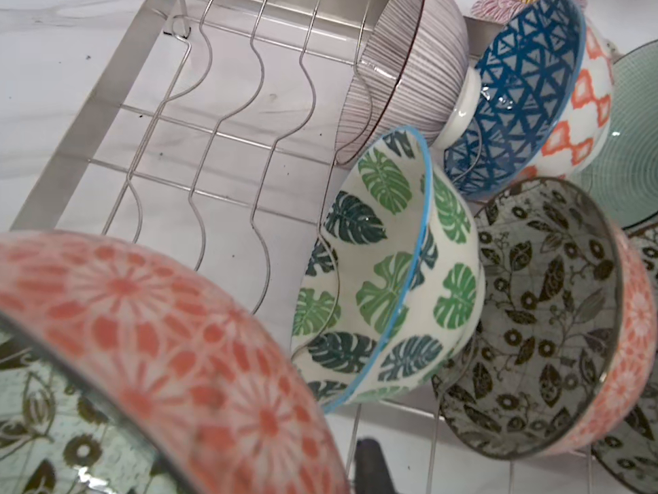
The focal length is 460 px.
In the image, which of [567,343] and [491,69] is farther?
[491,69]

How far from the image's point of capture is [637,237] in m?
0.237

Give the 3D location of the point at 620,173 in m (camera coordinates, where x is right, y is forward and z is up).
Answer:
(0.178, 0.275, 0.043)

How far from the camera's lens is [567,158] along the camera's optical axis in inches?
8.88

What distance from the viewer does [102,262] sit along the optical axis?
0.073 meters

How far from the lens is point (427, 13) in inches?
8.31

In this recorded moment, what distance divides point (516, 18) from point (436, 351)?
0.697 feet

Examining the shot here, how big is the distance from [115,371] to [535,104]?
31.0 centimetres

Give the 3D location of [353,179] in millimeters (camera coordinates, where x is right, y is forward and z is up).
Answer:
(13, 247, 36)

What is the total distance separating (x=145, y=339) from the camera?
64 mm

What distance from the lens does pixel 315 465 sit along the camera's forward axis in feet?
0.242

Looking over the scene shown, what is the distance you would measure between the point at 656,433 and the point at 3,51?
0.482m

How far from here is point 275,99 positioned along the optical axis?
1.135 feet

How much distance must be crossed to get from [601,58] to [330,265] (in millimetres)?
169

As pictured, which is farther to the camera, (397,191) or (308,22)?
(308,22)

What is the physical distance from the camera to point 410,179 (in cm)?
22.4

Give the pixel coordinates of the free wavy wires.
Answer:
[232, 137]

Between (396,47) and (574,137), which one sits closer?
(574,137)
